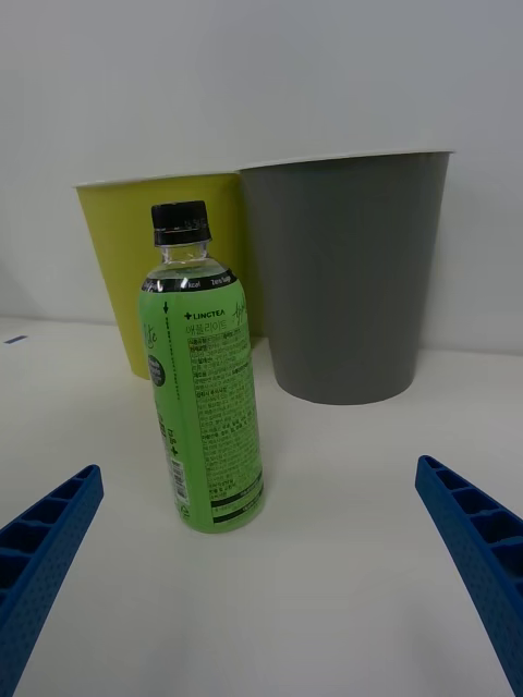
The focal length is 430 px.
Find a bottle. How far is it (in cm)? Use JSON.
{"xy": [195, 328], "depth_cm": 22.7}
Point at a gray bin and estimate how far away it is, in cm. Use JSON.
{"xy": [343, 272], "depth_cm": 37.3}
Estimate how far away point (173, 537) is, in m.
0.281
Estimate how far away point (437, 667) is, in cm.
19.4
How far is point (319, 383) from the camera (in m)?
0.427
